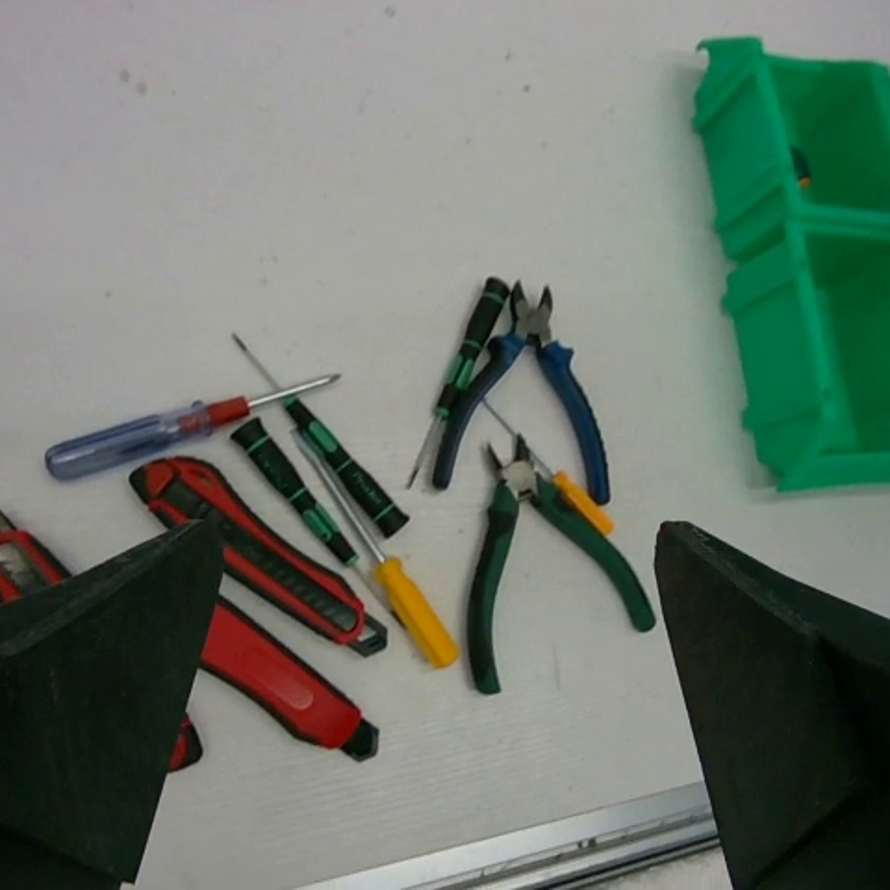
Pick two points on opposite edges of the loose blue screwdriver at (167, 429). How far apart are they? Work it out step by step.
True size ~ 15.6 cm
Edge pixels: (47, 467), (337, 376)
Apparent size = sqrt((337 - 47)**2 + (467 - 376)**2) = 304 px
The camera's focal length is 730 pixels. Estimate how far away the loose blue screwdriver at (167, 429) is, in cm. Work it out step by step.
Depth = focal length * true size / apparent size = 730 * 15.6 / 304 = 37.5 cm
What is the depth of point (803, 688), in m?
0.09
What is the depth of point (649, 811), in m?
0.44
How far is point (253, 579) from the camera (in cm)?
37.4
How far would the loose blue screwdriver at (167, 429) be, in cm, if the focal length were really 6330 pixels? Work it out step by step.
Depth = focal length * true size / apparent size = 6330 * 15.6 / 304 = 324.8 cm
